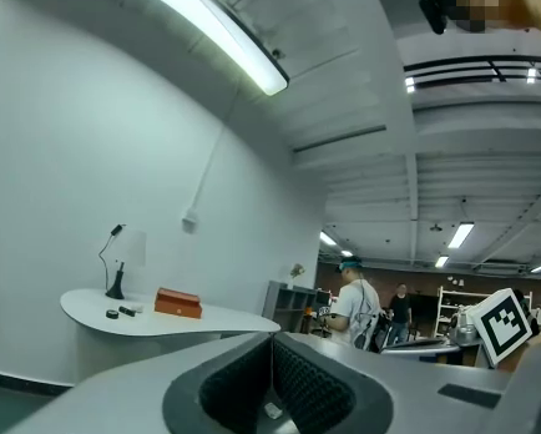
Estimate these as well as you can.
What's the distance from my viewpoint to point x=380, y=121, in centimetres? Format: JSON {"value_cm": 155.3}
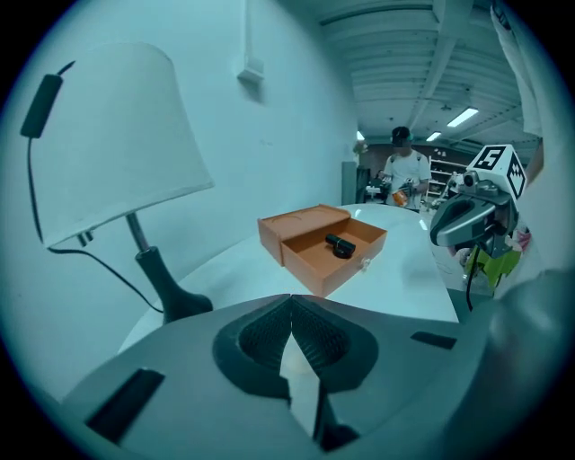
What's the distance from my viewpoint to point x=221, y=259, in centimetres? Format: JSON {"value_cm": 34.4}
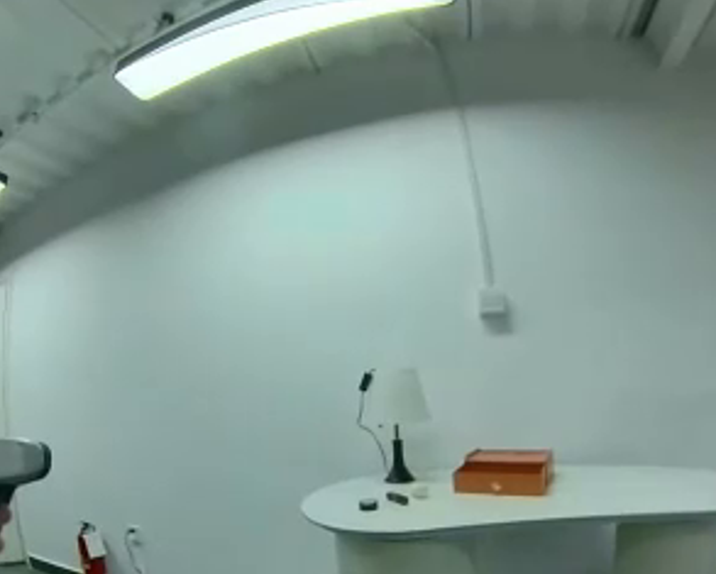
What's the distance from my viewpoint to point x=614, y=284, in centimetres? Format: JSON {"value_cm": 121.4}
